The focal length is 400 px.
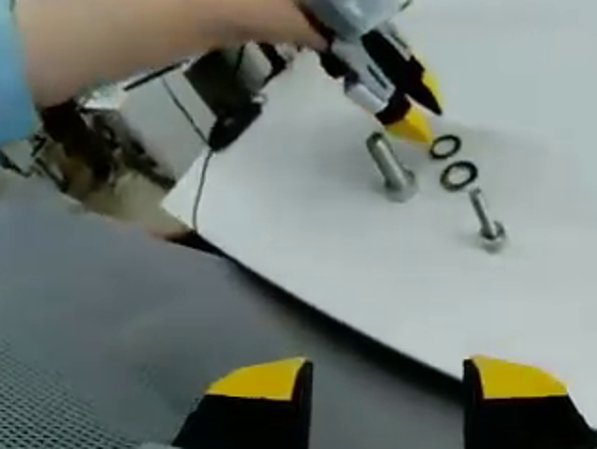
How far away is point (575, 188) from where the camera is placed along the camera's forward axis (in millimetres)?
257

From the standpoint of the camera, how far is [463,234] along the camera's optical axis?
29.9 cm

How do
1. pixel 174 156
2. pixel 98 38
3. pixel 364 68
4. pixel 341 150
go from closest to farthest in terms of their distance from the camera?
pixel 98 38 → pixel 364 68 → pixel 341 150 → pixel 174 156

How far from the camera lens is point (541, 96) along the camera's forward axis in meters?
0.334

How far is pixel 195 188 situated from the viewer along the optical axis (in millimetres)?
639

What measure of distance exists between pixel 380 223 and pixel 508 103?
18.6 cm

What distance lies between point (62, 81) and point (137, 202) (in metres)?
3.298

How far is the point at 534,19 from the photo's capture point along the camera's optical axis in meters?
0.419

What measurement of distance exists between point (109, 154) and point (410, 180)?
439.3 centimetres

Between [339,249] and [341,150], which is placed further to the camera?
[341,150]

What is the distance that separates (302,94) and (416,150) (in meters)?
0.303

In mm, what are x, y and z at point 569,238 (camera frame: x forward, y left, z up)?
(238, -194, -14)

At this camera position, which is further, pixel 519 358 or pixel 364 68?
pixel 364 68

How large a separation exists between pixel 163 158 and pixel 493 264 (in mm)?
2541

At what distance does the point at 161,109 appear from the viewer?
93.11 inches

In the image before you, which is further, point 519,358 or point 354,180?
point 354,180

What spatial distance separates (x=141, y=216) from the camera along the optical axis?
3079mm

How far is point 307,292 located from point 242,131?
1.310 feet

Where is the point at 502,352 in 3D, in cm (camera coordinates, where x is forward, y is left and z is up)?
(22.5, -12.9, -8.7)

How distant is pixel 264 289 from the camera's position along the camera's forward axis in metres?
0.409

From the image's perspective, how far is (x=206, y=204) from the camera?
0.582m

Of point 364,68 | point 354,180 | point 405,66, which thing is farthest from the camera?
point 354,180

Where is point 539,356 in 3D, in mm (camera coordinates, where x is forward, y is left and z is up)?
(207, -147, -88)
